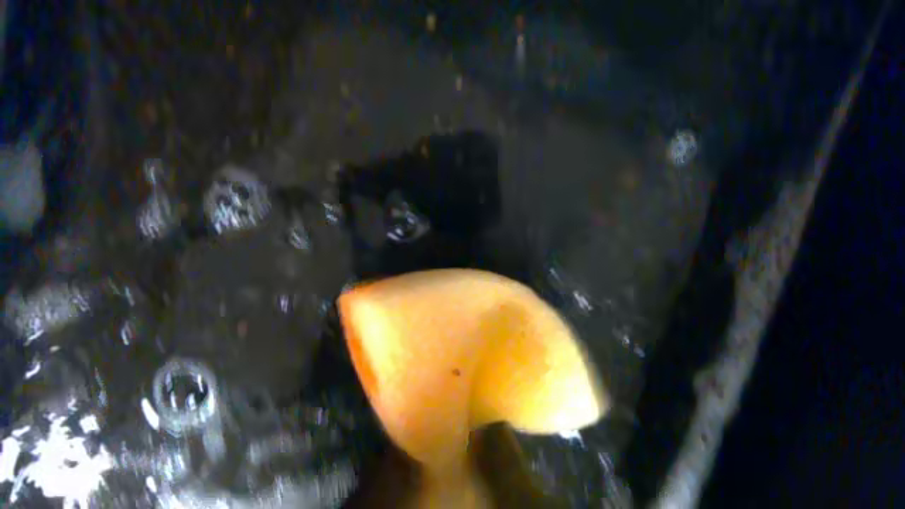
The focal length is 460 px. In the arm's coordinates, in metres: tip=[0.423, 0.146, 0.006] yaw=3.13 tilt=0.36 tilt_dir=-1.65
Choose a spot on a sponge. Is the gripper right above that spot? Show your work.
Sponge: at (467, 359)
Where the gripper would land: (449, 417)
Gap right in the image ~ 0.003 m
Gap up in the image ~ 0.016 m
Image right, in the arm's axes = (cos(yaw), sin(yaw)) = (cos(3.13), sin(3.13)) = (-1.000, 0.012)
Image up, in the arm's axes = (-sin(yaw), cos(yaw)) = (-0.012, -1.000)
Move = gap right * image right + gap up * image up = 0.003 * (-1.000, 0.012) + 0.016 * (-0.012, -1.000) = (-0.003, -0.016) m
Target = tip + move = (0.423, 0.146) + (-0.003, -0.016) = (0.420, 0.130) m
Distance to move = sqrt((-0.003)**2 + (-0.016)**2) = 0.016 m
Lined up (within 0.02 m)? 0.016 < 0.02, so yes
